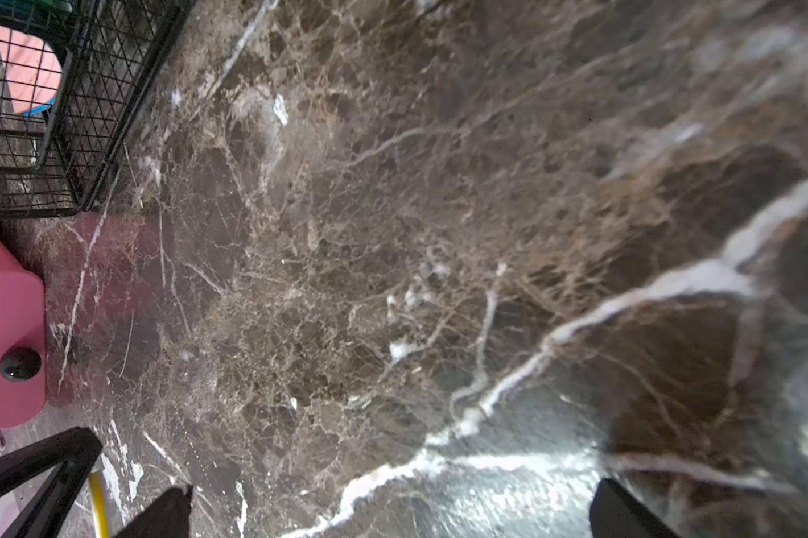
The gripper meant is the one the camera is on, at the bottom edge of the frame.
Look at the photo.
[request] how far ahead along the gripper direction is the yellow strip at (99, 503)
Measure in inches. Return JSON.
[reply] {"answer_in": 7.2}
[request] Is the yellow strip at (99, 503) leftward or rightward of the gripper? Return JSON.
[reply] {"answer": "left"}
